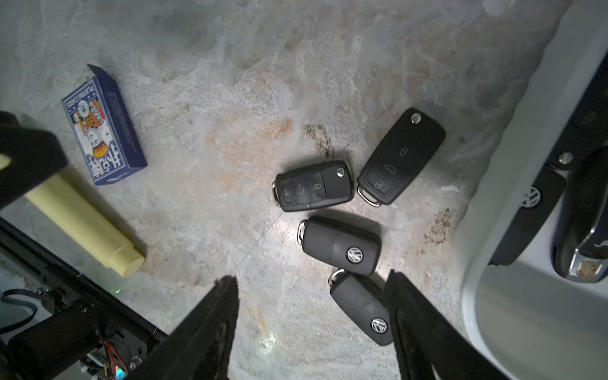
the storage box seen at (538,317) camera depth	6 inches
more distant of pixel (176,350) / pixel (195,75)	pixel (195,75)
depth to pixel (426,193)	7 inches
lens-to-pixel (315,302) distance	8 inches
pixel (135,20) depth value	9 inches
